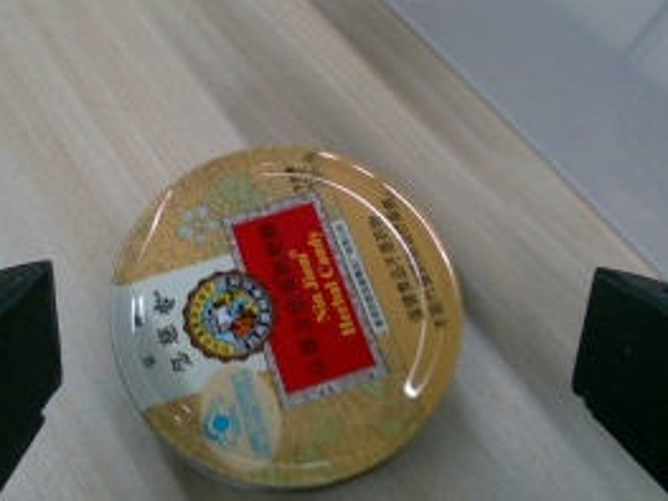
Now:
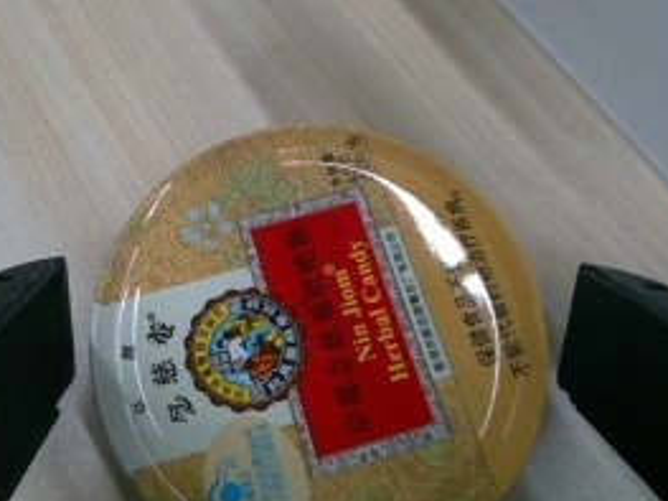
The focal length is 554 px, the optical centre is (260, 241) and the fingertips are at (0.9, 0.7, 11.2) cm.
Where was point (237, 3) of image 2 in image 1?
[219, 54]
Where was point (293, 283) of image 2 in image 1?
[265, 265]
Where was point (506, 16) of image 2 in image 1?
[438, 59]
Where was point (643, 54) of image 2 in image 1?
[548, 84]
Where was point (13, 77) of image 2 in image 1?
[38, 119]
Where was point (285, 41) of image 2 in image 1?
[259, 84]
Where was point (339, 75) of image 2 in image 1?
[302, 108]
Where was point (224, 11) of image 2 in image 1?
[209, 61]
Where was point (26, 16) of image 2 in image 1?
[47, 70]
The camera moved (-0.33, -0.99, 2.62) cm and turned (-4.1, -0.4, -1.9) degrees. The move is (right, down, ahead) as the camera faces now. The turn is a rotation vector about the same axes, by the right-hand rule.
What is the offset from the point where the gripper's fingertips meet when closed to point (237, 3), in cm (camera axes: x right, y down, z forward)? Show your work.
Same point in image 1: (219, 54)
Lens distortion: small
Without the rotation = (219, 54) rotated by (4.1, 0.4, 1.9) degrees = (229, 8)
Parallax in x = 229 - 237 = -8 px, too small to triangulate
Depth ≈ 13.1 cm
Right of the camera = (x - centre x) · depth / focal length = (237 - 260) · 13.1 / 554 = -0.5 cm
Down from the camera = (y - centre y) · depth / focal length = (3 - 241) · 13.1 / 554 = -5.6 cm
Offset = (right, down, depth) - fingertips = (-0.5, -5.6, 13.1) - (0.9, 0.7, 11.2) = (-1.4, -6.3, 1.9) cm
Between the fingers? no
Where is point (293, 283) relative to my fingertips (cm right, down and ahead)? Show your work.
Same point in image 1: (265, 265)
Lens distortion: small
Without the rotation = (265, 265) rotated by (4.1, 0.4, 1.9) degrees = (269, 226)
Parallax in y = 226 - 283 = -57 px
Pixels from centre = 226 - 241 = -15 px
Depth = (focal length · move down - pixels from centre · move ahead) / parallax = (554 · (-0.99) - (-15) · 2.62) / (-57) = (-548.46 - (-39.3)) / (-57) = -509.16 / (-57) = 8.9 cm
Right of the camera = (x - centre x) · depth / focal length = (293 - 260) · 8.9 / 554 = 0.5 cm
Down from the camera = (y - centre y) · depth / focal length = (283 - 241) · 8.9 / 554 = 0.7 cm
Offset = (right, down, depth) - fingertips = (0.5, 0.7, 8.9) - (0.9, 0.7, 11.2) = (-0.4, 0.0, -2.3) cm
Between the fingers? yes
